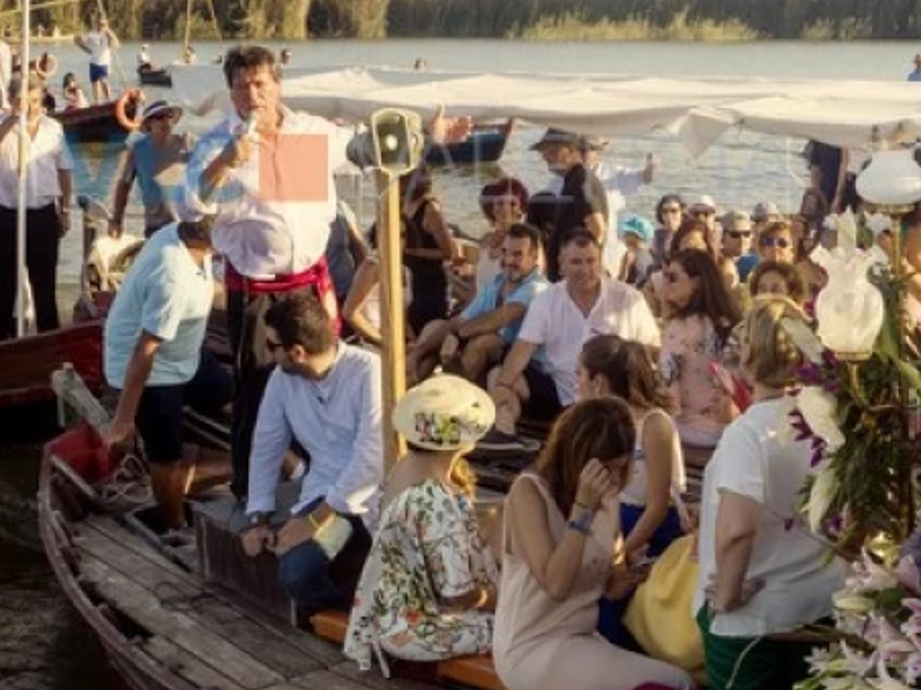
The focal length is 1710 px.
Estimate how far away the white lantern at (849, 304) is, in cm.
362.7
